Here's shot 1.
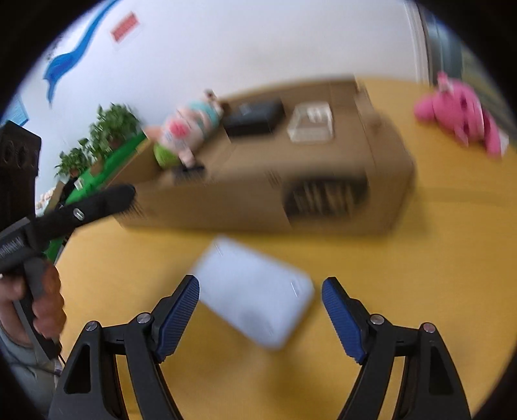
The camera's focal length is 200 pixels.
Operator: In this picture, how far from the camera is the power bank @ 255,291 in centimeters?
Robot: about 14.8 centimetres
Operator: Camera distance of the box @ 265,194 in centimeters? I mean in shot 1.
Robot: about 15.5 centimetres
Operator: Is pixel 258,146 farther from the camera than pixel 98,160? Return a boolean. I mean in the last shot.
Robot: false
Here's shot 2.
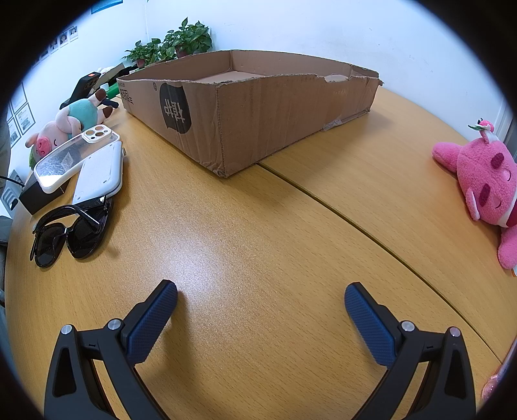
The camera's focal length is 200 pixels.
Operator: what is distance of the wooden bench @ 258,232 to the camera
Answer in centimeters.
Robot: about 15.4 centimetres
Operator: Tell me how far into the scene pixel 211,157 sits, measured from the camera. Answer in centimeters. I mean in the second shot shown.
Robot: about 16.8 centimetres
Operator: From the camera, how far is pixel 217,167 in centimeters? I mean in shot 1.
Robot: about 32.7 centimetres
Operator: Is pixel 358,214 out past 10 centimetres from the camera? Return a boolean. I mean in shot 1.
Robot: true
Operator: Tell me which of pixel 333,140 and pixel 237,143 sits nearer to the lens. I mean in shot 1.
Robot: pixel 333,140
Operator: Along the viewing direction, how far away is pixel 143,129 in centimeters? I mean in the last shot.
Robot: about 25.8 centimetres
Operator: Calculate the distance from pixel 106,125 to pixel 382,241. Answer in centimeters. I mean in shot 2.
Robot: about 51.7 centimetres
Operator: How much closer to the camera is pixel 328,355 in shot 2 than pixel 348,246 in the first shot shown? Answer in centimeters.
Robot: 7.3 centimetres
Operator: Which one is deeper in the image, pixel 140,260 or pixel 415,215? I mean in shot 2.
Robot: pixel 415,215
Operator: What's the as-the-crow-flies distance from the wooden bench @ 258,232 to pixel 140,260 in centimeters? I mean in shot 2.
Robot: about 9.9 centimetres
